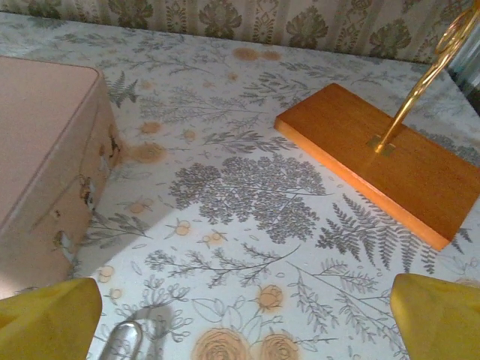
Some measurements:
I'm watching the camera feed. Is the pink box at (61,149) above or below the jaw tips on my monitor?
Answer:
above
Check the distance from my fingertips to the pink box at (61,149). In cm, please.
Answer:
17.1 centimeters
